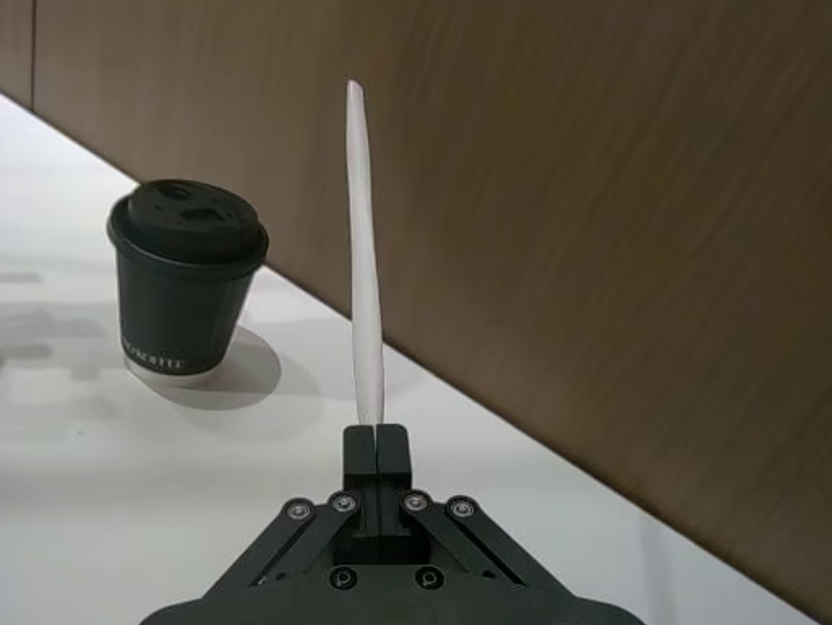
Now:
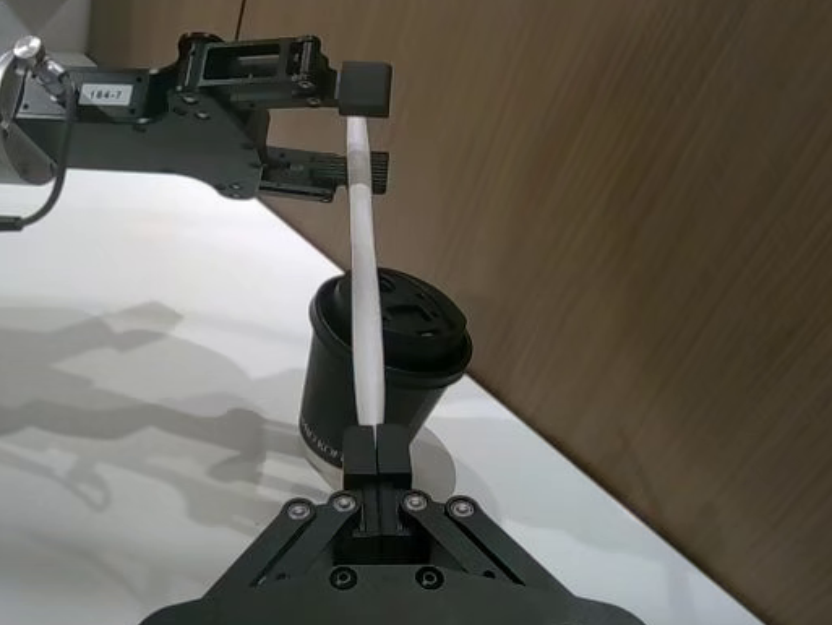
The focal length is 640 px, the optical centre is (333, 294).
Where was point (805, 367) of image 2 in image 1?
[558, 223]
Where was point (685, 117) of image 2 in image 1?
[440, 12]
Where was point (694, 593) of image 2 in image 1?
[499, 436]
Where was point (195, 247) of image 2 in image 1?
[13, 196]
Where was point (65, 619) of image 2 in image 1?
out of view
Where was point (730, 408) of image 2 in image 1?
[510, 270]
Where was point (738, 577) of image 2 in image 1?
[534, 416]
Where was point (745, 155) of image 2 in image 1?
[490, 40]
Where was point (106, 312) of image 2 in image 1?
out of view
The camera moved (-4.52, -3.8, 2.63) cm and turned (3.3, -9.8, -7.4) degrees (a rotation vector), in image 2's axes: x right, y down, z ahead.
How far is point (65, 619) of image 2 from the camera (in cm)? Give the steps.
Match in image 1: out of view, so can't triangulate
Estimated depth ~ 26.6 cm
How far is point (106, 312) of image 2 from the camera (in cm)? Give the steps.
Match in image 1: out of view, so can't triangulate
Estimated depth ~ 44.5 cm
